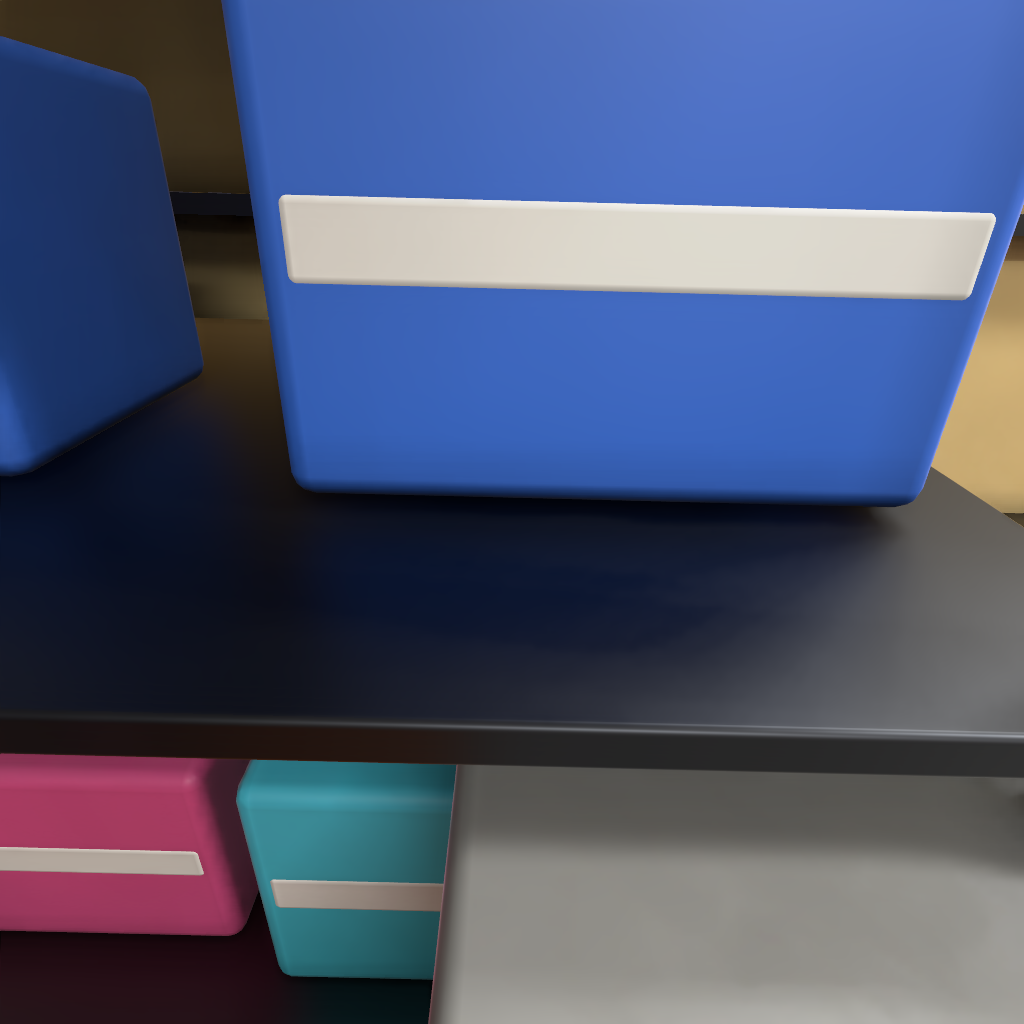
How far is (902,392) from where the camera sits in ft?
0.871

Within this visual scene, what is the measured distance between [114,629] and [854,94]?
318 mm

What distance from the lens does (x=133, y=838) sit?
0.434 meters

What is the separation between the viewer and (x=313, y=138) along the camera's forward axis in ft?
0.740

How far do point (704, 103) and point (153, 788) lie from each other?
48.7cm

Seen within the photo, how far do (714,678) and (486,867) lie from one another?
0.101m

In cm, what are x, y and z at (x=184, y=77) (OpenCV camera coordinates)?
(-32.9, -43.7, 62.6)

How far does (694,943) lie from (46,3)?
2.952 ft

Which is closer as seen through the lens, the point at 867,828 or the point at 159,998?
the point at 867,828

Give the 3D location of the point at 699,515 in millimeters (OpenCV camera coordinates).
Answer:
(91, 2, 303)

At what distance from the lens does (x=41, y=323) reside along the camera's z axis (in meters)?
0.306

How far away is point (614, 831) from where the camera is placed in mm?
226

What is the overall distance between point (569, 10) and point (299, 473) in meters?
0.206

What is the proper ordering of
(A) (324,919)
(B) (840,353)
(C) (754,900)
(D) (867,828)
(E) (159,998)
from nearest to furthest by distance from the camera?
(C) (754,900), (D) (867,828), (B) (840,353), (A) (324,919), (E) (159,998)

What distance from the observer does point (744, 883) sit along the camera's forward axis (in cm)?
21.0

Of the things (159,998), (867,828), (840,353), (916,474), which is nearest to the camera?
(867,828)

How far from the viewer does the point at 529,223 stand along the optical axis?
236 millimetres

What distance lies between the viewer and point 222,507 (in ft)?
0.981

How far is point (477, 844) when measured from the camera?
0.220 meters

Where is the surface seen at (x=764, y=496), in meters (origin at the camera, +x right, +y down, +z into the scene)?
(0.117, -0.007, 0.290)

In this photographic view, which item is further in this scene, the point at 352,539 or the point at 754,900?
the point at 352,539

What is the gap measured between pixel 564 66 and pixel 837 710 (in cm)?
23.0

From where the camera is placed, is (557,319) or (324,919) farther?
(324,919)
